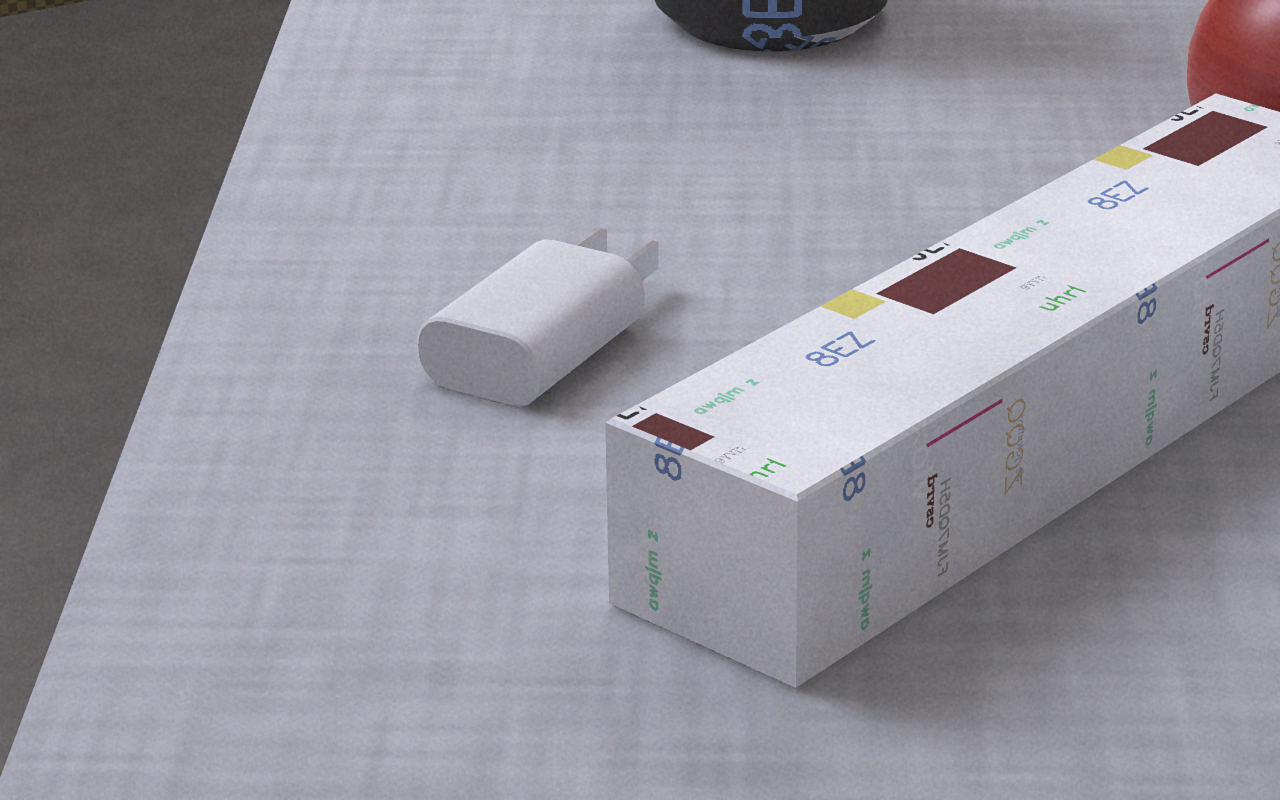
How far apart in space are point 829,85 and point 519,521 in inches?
8.77

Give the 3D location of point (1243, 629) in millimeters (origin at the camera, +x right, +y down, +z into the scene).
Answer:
(107, 41, 588)

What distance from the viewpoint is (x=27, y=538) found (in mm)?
2330

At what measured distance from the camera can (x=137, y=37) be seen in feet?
10.399

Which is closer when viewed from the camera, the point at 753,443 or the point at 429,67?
the point at 753,443

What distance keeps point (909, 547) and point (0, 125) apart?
249.2 centimetres

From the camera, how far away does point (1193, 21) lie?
84.7 centimetres

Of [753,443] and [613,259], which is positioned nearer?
[753,443]

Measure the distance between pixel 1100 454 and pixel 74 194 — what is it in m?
2.300

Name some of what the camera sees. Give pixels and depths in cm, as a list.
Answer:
- plug (535, 319): 66.5 cm

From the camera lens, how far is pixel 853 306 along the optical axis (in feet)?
2.027

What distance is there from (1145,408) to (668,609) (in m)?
0.109

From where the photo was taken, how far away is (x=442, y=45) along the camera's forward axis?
84.0 centimetres

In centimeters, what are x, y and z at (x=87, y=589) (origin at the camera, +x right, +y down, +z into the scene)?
(-10.0, 3.4, 60.6)

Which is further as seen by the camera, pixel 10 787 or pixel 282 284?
pixel 282 284

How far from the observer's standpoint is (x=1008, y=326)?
61.0 cm

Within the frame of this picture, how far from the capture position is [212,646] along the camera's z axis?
58.8cm

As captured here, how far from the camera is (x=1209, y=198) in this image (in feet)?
2.160
